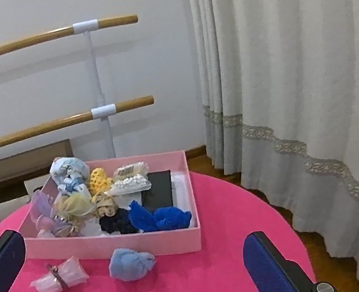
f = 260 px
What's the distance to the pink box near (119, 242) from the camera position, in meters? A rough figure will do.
Somewhere near 0.3 meters.
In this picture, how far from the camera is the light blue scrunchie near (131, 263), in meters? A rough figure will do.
Roughly 0.3 meters from the viewpoint.
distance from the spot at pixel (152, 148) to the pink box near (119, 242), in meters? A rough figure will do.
Just about 1.6 meters.
